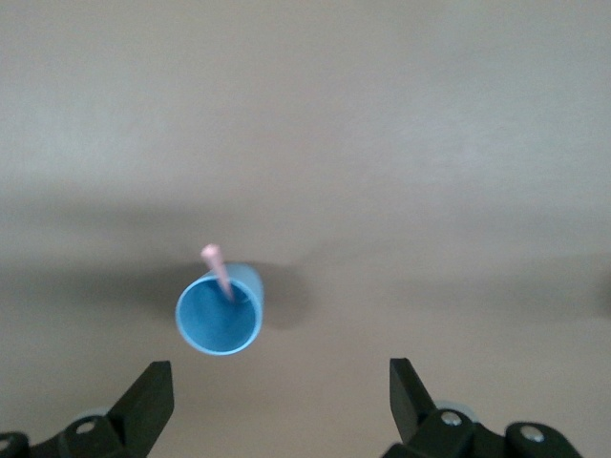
Operator: Estimate the camera's range to the point at (291, 36). Reply in plain English.
Robot: Looking through the camera, the point at (291, 36) is about 405 mm away.
Operator: Please tell me the depth of the point at (406, 395) as seen from the camera. Reply in plain English.
Robot: The z-distance from the camera to the point at (406, 395) is 122 mm.
Operator: Tell me the distance between the camera and the point at (533, 291). Reply in plain English.
Robot: Looking through the camera, the point at (533, 291) is about 451 mm away.
Operator: Depth reading at the point at (552, 259)? Reply in plain English.
Robot: The distance between the camera and the point at (552, 259) comes out to 445 mm.
Operator: What depth does the camera see the point at (230, 168) at? Reply in plain English.
Robot: Relative to the camera, the point at (230, 168) sits at a depth of 427 mm.
Operator: What distance is the point at (488, 87) from the camera at? Reply in plain English.
Robot: By my estimate, the point at (488, 87) is 414 mm from the camera.
Operator: What is the distance between the camera and the point at (189, 23)? Reply in plain English.
Robot: Relative to the camera, the point at (189, 23) sits at a depth of 402 mm.
